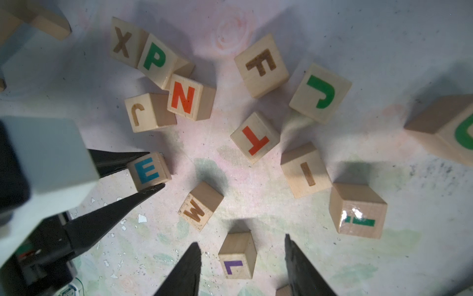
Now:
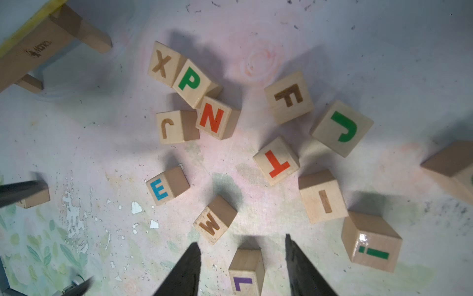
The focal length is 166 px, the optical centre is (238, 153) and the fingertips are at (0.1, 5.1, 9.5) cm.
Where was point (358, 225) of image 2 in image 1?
[343, 195]
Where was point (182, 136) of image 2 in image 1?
[155, 121]
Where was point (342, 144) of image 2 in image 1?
[321, 111]
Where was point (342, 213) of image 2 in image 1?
[326, 185]
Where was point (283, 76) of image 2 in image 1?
[254, 43]
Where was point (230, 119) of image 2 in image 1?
[203, 97]
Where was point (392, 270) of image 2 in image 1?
[379, 236]
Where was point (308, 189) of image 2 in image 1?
[289, 163]
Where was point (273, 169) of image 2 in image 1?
[252, 146]
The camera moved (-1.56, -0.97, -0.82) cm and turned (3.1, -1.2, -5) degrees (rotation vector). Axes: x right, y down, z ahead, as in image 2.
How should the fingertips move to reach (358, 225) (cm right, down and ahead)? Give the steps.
Match in image 1: (343, 195)
Lens distortion: small
Corrected for the turn = (343, 195) rotated by (-3.1, 1.2, 5) degrees = (345, 215)
Shift in x = 345 - 358 = -13 px
Pixels from centre = 345 - 238 = 107 px
Depth = (focal length * move right - pixels from centre * move ahead) / shift = (166 * (-1.56) - 107 * (-0.82)) / (-13) = (-258.96 - (-87.74)) / (-13) = -171.22 / (-13) = 13.2 cm
Right of the camera: about 9.5 cm
Down from the camera: about 5.3 cm
Offset = (right, down, depth) - fingertips = (9.5, 5.3, 13.2) - (0.1, 5.1, 9.5) = (9.4, 0.2, 3.7) cm
Would closing now pinch that exact spot? no
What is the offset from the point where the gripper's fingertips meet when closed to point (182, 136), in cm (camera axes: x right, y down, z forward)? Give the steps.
Match in image 1: (155, 121)
Lens distortion: small
Corrected for the turn = (155, 121) rotated by (-3.1, 1.2, 5) degrees = (163, 124)
Shift in x = 163 - 182 = -19 px
Pixels from centre = 163 - 238 = -75 px
Depth = (focal length * move right - pixels from centre * move ahead) / shift = (166 * (-1.56) - (-75) * (-0.82)) / (-19) = (-258.96 - 61.5) / (-19) = -320.46 / (-19) = 16.9 cm
Right of the camera: about -5.7 cm
Down from the camera: about -1.5 cm
Offset = (right, down, depth) - fingertips = (-5.7, -1.5, 16.9) - (0.1, 5.1, 9.5) = (-5.8, -6.6, 7.4) cm
Would closing now pinch that exact spot? no
